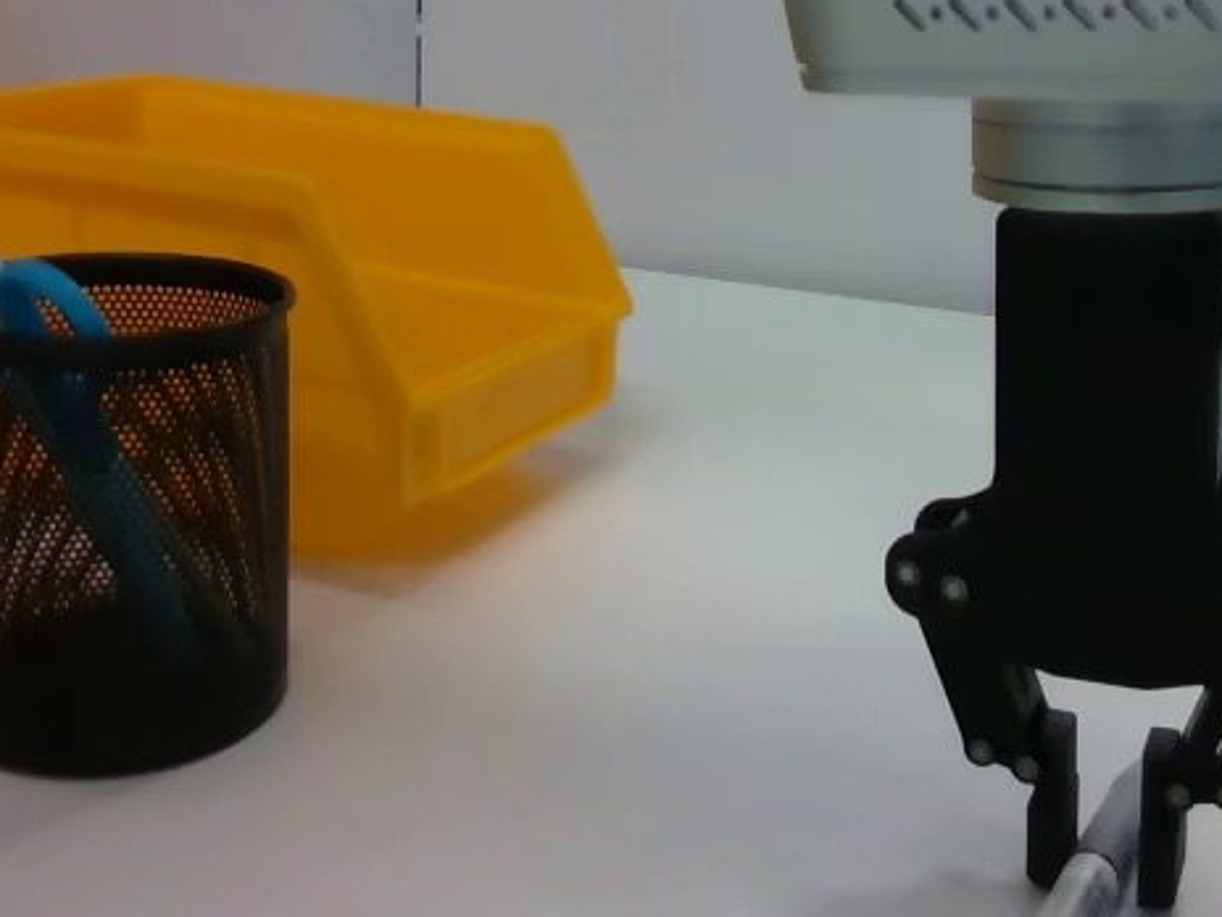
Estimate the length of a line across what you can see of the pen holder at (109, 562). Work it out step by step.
True span ≈ 12.9 cm
Opposite edges: (105, 256), (105, 776)
Span in the image = 776 - 256 = 520 px
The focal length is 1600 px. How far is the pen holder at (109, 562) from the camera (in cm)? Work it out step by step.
Depth = focal length × true span / span in the image = 1600 × 12.9 / 520 = 39.7 cm
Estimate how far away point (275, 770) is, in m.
0.378
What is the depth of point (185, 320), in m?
0.420
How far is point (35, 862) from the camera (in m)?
0.336
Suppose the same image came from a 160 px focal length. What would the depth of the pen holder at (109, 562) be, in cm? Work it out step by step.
Depth = focal length × true span / span in the image = 160 × 12.9 / 520 = 4.0 cm
